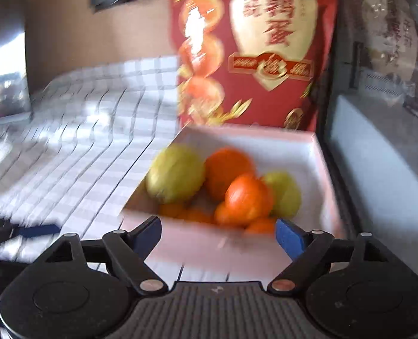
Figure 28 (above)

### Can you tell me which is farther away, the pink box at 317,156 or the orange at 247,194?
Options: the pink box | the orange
the pink box

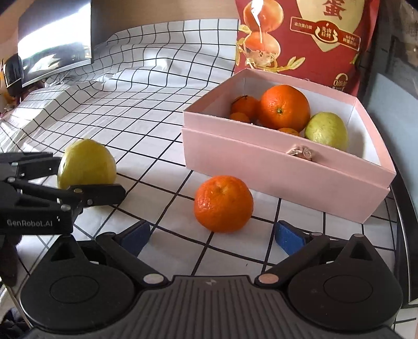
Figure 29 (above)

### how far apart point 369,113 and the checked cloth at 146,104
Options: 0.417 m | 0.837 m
0.417 m

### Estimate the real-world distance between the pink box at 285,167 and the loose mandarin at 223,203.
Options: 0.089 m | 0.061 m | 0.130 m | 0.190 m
0.061 m

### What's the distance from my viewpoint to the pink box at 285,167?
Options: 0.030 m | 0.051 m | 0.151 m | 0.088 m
0.151 m

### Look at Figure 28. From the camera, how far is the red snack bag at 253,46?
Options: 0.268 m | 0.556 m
0.268 m

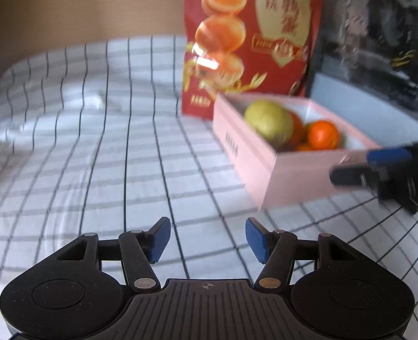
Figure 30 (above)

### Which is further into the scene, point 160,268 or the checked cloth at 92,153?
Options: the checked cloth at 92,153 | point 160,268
the checked cloth at 92,153

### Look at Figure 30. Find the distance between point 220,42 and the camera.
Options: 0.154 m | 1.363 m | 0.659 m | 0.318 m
0.318 m

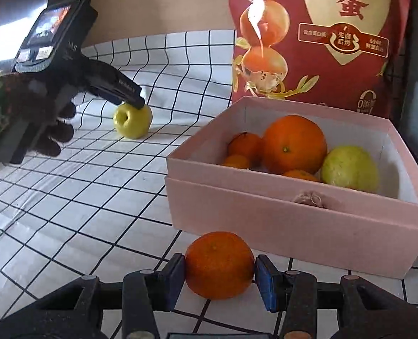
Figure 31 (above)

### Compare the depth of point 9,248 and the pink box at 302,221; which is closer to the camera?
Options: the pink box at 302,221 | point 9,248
the pink box at 302,221

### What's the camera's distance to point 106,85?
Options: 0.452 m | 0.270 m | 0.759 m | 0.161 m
0.270 m

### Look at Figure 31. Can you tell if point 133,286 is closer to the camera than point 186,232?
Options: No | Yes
Yes

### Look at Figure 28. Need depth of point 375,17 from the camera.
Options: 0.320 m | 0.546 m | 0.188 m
0.188 m

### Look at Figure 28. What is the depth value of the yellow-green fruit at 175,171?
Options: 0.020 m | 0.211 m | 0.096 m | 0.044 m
0.211 m

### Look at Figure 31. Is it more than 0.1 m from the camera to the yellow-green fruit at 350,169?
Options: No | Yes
Yes

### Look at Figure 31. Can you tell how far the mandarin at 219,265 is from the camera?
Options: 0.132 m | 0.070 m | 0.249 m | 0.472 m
0.132 m

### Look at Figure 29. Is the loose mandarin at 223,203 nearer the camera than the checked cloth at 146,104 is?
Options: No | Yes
Yes

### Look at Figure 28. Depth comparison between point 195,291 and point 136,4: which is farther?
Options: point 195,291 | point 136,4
point 136,4

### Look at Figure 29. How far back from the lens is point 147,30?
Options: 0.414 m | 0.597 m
0.414 m

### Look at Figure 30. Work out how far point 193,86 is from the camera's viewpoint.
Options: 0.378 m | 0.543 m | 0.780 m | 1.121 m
0.378 m

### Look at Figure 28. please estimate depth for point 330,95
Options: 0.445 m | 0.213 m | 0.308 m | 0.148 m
0.308 m

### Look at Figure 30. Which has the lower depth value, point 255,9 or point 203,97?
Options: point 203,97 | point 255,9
point 255,9

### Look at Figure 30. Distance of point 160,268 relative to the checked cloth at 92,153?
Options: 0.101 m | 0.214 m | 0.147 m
0.214 m

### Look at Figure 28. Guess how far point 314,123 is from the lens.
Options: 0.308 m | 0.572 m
0.308 m

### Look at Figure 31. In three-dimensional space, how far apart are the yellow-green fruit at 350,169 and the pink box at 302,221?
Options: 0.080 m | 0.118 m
0.080 m

